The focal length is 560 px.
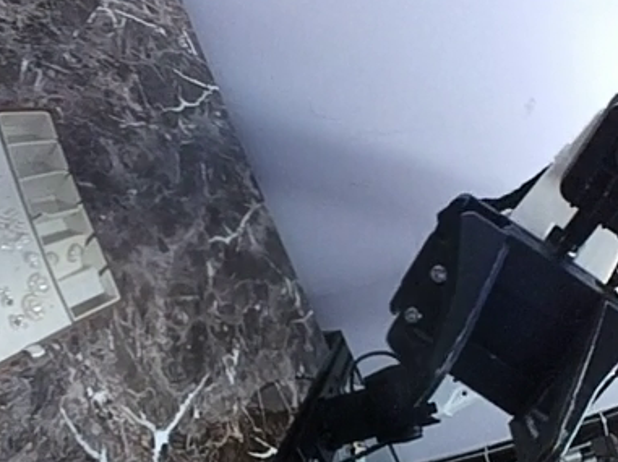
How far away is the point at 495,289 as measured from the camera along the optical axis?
21.2 centimetres

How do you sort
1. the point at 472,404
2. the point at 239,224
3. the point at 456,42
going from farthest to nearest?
1. the point at 472,404
2. the point at 456,42
3. the point at 239,224

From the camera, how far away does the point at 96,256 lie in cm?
37.3

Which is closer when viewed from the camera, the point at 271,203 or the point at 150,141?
the point at 150,141

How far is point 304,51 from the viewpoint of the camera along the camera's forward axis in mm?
791

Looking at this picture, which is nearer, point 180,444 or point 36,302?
point 36,302

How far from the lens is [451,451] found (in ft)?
2.858

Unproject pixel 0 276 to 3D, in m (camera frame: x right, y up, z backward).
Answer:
(-0.176, -0.023, -0.285)

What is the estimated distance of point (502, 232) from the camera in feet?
0.659

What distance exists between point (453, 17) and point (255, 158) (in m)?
0.358

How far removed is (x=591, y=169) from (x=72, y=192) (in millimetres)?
330

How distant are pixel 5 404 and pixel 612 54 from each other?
802mm

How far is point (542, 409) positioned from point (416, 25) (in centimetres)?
66.1

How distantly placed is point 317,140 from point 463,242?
2.074ft

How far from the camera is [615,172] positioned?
179 millimetres

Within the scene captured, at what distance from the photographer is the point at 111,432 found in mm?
349

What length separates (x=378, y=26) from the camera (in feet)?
2.491

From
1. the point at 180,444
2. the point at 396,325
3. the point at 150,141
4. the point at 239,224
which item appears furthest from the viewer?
the point at 239,224

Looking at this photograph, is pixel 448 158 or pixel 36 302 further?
pixel 448 158

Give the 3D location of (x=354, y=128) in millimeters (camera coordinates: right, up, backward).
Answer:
(65, 148, -794)

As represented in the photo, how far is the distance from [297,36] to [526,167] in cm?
38.0

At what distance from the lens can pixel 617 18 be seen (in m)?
0.667

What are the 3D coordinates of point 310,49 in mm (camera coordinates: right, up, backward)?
(1, 266, -789)
